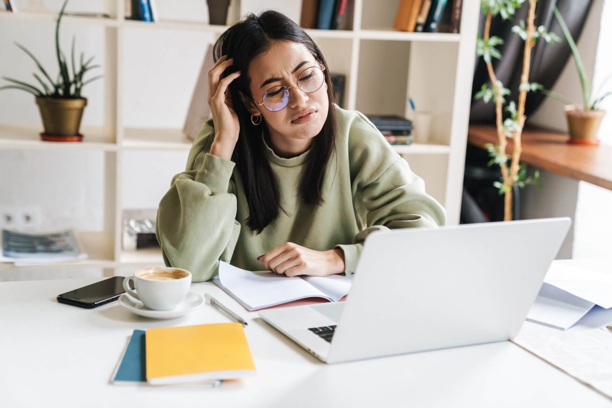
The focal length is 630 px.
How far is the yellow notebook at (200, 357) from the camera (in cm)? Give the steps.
Edge pixels: (145, 357), (250, 349)
Actual size ≈ 13.7 cm
Size in pixels = √((250 − 145)² + (357 − 349)²) = 105 px
Depth = focal length × actual size / size in pixels = 630 × 13.7 / 105 = 82.2 cm
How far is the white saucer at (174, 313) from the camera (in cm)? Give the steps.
Edge pixels: (118, 303), (204, 301)
Actual size ≈ 13.6 cm
Size in pixels = √((204 − 118)² + (303 − 301)²) = 86 px
Depth = focal length × actual size / size in pixels = 630 × 13.6 / 86 = 99.6 cm
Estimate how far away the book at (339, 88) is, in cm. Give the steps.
Edge pixels: (340, 73), (340, 107)
Actual size ≈ 13.0 cm
Size in pixels = 107 − 73 = 34 px
Depth = focal length × actual size / size in pixels = 630 × 13.0 / 34 = 240.9 cm
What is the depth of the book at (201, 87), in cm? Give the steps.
Edge pixels: (213, 46), (187, 139)
Actual size ≈ 36.7 cm
Size in pixels = √((213 − 187)² + (139 − 46)²) = 97 px
Depth = focal length × actual size / size in pixels = 630 × 36.7 / 97 = 238.4 cm
